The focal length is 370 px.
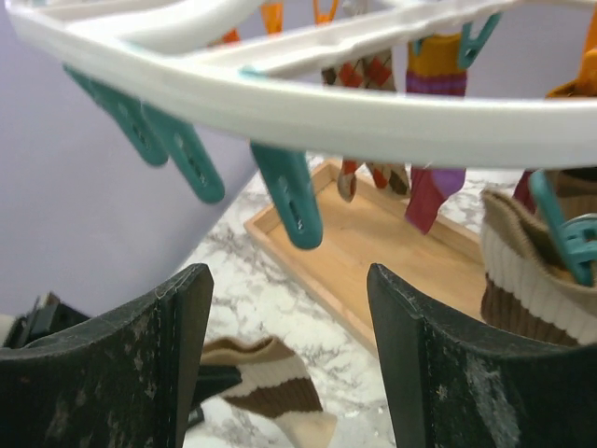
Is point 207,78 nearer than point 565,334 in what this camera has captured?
Yes

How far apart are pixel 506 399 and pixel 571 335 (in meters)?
0.167

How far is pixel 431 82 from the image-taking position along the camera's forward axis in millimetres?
400

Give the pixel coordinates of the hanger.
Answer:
(327,107)

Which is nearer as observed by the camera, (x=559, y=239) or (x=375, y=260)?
(x=559, y=239)

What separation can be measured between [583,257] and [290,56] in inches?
5.03

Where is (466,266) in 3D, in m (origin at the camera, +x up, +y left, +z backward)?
(-0.063, -0.263, -0.578)

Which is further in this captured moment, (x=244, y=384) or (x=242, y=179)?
(x=242, y=179)

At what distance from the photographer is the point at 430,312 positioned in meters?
0.092

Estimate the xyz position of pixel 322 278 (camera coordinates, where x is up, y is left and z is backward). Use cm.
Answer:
(-9.1, -3.7, -64.4)

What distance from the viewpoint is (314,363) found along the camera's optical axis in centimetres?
55.5

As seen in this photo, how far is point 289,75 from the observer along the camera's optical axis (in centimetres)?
12.9

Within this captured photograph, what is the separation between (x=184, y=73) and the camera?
105mm

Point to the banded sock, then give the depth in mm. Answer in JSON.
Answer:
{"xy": [522, 280], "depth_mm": 182}

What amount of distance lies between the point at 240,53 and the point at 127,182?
2.111 ft

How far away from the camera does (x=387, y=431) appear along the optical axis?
46.9 centimetres

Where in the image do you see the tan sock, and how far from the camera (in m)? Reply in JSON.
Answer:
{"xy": [266, 387], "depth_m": 0.256}

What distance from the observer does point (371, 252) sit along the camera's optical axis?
650mm

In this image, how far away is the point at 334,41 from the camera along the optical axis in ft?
0.486
